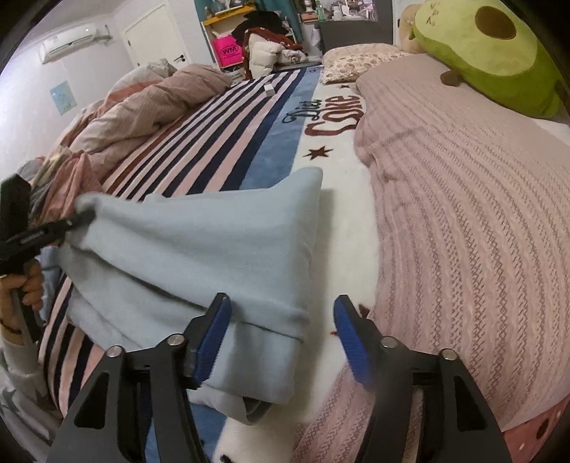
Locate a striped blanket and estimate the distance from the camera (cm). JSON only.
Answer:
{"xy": [200, 150], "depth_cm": 42.5}

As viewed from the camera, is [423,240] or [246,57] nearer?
[423,240]

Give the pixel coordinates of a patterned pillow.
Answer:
[360, 61]

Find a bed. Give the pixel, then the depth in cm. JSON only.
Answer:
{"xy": [249, 118], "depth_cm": 47.1}

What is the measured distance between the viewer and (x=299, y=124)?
1.210ft

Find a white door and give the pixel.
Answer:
(157, 36)

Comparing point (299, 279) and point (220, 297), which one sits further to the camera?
point (299, 279)

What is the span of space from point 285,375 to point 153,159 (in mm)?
597

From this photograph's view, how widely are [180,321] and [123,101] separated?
863 millimetres

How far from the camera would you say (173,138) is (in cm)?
56.1

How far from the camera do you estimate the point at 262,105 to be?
1.727 ft

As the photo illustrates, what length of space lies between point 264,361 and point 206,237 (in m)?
0.09

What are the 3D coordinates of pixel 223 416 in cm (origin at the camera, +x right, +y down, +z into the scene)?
(-4.0, 12.3, 11.5)

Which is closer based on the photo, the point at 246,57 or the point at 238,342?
the point at 238,342

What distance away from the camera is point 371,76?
32.2 cm

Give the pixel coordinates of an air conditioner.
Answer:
[71, 41]

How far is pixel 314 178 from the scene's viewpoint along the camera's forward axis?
0.649ft

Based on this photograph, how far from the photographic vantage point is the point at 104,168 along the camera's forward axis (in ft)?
1.76

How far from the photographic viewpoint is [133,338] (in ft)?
0.48

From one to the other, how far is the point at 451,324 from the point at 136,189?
0.53m

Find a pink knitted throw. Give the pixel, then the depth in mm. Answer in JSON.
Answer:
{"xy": [463, 199], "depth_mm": 91}

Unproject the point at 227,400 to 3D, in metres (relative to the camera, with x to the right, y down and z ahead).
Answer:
(-0.029, 0.088, 0.097)

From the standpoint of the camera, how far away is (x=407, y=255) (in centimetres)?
11.9
